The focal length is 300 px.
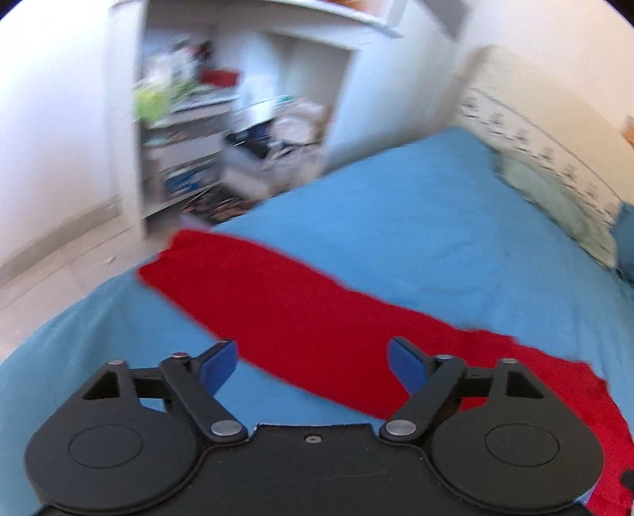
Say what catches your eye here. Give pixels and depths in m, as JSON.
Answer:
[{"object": "bedspread", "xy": [416, 222], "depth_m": 0.452}]

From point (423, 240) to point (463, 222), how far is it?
15.9 cm

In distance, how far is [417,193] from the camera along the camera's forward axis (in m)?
0.52

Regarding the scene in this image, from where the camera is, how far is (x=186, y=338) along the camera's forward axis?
22.8 cm

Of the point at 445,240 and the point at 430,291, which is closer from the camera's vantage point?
the point at 430,291

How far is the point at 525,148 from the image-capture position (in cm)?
105.4

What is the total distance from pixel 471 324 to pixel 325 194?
0.27 m

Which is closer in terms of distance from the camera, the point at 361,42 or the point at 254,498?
the point at 254,498

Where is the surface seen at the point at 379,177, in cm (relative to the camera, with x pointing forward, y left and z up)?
(51.0, -12.1, 18.4)

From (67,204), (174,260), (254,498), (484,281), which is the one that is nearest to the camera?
(254,498)

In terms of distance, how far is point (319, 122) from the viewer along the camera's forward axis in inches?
27.87

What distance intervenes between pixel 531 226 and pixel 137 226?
3.773 ft

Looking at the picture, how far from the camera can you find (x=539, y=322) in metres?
0.39

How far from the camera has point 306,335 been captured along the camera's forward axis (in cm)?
26.0

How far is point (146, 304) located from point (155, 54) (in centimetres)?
71.4

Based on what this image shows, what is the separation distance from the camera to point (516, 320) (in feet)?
1.23

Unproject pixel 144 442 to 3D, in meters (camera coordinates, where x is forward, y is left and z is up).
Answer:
(0.050, 0.037, -0.036)

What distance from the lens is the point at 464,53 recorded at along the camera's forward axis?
3.563 feet
